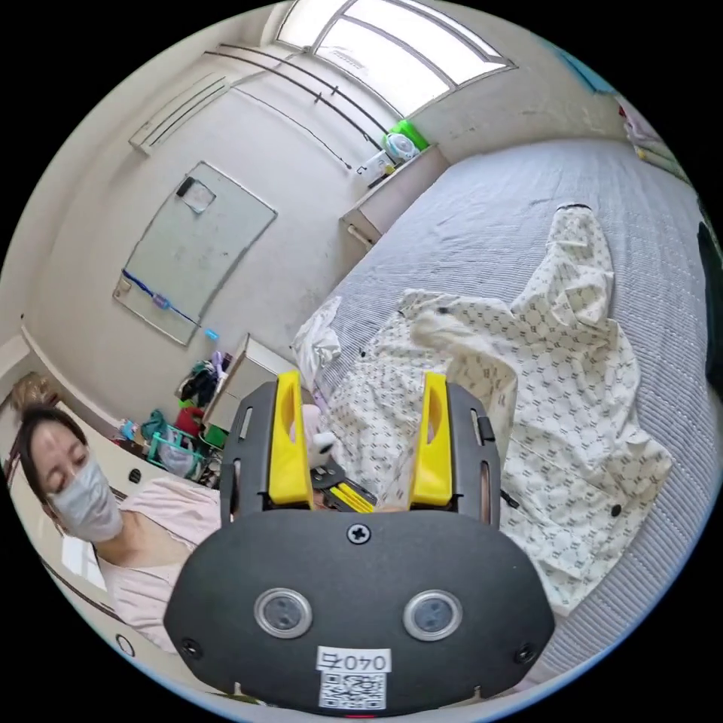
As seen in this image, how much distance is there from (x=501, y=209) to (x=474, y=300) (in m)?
0.53

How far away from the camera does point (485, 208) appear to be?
614mm

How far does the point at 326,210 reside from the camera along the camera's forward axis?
138.4 cm

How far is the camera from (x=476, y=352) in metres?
0.37

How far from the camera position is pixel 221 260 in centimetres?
125.7

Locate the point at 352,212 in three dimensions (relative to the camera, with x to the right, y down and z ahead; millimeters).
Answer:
(-73, -1130, 1287)

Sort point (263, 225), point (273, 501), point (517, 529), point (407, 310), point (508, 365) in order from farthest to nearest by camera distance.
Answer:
point (263, 225) → point (407, 310) → point (508, 365) → point (517, 529) → point (273, 501)

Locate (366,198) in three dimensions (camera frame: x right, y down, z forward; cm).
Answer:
(3.0, -118.9, 120.3)

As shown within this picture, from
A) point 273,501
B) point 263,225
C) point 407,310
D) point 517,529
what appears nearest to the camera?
point 273,501

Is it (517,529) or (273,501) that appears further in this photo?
(517,529)

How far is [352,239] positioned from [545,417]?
1761 millimetres

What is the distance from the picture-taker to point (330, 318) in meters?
1.03

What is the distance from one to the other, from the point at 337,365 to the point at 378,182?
1.57m

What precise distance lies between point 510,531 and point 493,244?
703mm

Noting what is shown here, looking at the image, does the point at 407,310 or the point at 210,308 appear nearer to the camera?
the point at 407,310

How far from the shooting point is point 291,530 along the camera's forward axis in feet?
0.14

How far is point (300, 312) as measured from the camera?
1.66 meters

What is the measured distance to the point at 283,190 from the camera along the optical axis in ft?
3.93

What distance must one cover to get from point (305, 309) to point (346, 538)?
177.2cm

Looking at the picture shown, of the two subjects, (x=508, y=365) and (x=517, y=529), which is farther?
(x=508, y=365)

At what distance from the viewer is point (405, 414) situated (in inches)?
16.97

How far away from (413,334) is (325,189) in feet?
5.18

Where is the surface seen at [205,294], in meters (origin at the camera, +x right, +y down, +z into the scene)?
(-1.212, -0.567, 1.309)
